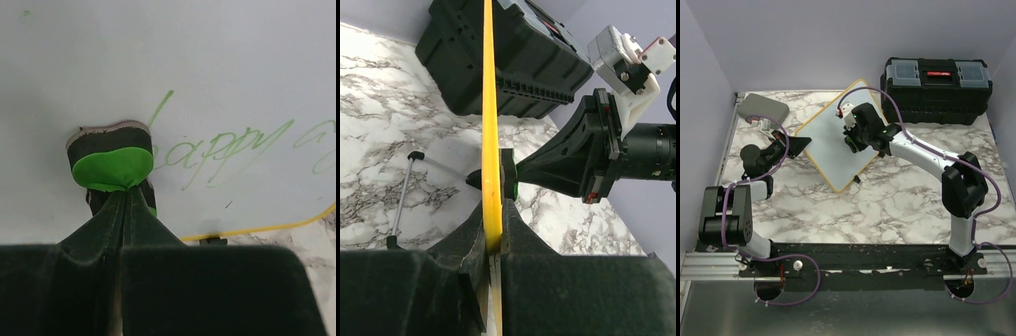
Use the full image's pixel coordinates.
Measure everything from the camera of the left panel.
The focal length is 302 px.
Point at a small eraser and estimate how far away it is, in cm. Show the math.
Position in the image: (111, 163)
Endpoints: (71, 164), (152, 151)
Size in pixels = √((152 − 71)² + (164 − 151)²) = 82 px
Real size ≈ 3.6 cm
Distance = focal length × real size / size in pixels = 302 × 3.6 / 82 = 13.3 cm
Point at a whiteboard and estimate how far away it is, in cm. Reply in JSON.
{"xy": [123, 37], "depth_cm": 10.6}
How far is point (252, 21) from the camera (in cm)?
10.8
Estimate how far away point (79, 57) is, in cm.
11.0
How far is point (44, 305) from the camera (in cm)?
3.4
